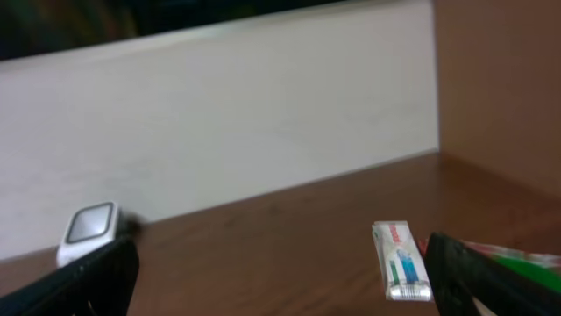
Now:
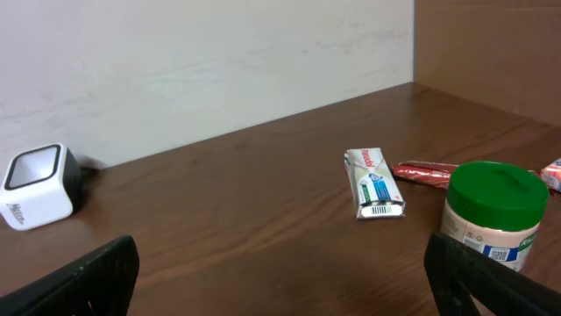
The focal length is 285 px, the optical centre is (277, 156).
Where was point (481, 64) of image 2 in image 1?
[506, 141]
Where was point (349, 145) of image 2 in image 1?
[376, 216]
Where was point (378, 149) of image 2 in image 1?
[405, 223]
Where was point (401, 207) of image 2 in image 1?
[430, 290]
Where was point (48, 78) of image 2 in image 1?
[111, 145]
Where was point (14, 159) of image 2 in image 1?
[75, 214]
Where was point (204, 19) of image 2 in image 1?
[245, 96]
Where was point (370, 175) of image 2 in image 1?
[398, 251]
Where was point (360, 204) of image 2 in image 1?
[389, 282]
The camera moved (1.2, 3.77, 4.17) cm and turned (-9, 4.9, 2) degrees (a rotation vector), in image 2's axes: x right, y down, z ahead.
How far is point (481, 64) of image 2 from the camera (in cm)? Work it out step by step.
Match in image 1: (506, 141)
Lens distortion: small
Corrected for the turn = (506, 141) rotated by (9, -4.9, -2) degrees = (471, 90)
Disparity in y = 90 - 64 = 26 px
Pixels from centre = 90 - 156 = -66 px
Depth = (focal length · move down - pixels from centre · move ahead) / disparity = (285 · 3.77 - (-66) · 4.17) / 26 = (1074.45 - (-275.22)) / 26 = 1349.67 / 26 = 51.9 cm
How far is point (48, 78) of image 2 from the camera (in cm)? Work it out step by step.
Match in image 1: (111, 145)
Lens distortion: small
Corrected for the turn = (111, 145) rotated by (9, -4.9, -2) degrees = (72, 104)
Disparity in y = 104 - 78 = 26 px
Pixels from centre = 104 - 156 = -52 px
Depth = (focal length · move down - pixels from centre · move ahead) / disparity = (285 · 3.77 - (-52) · 4.17) / 26 = (1074.45 - (-216.84)) / 26 = 1291.29 / 26 = 49.7 cm
